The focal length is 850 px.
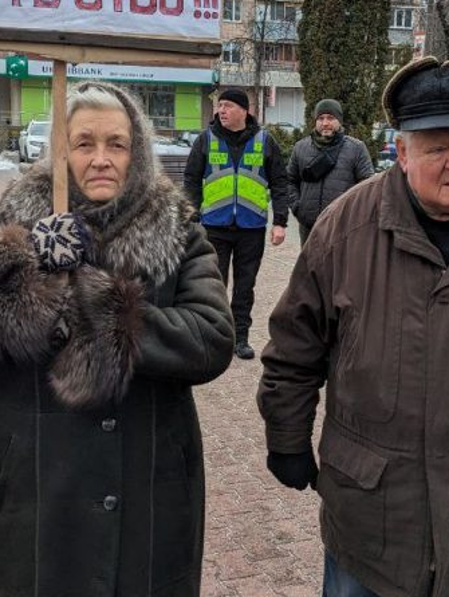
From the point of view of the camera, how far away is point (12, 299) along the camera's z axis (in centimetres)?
191

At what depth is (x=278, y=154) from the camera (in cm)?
641

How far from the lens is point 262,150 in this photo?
6279 mm

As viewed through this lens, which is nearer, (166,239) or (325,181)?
(166,239)

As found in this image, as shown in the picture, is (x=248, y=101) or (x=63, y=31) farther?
(x=248, y=101)

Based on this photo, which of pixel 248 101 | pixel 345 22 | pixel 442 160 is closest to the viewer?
pixel 442 160

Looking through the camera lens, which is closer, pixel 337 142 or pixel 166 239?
pixel 166 239

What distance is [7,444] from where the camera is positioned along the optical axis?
2012 mm

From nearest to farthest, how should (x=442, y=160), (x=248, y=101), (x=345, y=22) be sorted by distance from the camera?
1. (x=442, y=160)
2. (x=248, y=101)
3. (x=345, y=22)

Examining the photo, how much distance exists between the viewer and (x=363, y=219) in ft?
7.09

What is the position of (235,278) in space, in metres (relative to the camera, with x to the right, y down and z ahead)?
(0.09, -0.16, 6.49)

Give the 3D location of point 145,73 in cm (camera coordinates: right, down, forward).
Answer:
(-414, -1185, 4407)

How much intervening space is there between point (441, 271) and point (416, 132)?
0.35m

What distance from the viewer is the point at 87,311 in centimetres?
192

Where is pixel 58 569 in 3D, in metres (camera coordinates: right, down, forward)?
(-0.37, 0.61, 2.02)

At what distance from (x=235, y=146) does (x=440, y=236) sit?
4246 mm

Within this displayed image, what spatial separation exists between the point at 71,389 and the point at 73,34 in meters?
1.04

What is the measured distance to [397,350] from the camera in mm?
2039

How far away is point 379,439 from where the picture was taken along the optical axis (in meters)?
2.10

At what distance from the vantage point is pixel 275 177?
6434mm

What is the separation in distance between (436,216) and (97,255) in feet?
2.75

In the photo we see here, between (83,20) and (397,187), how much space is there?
3.33 ft

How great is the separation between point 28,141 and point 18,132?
1152 centimetres
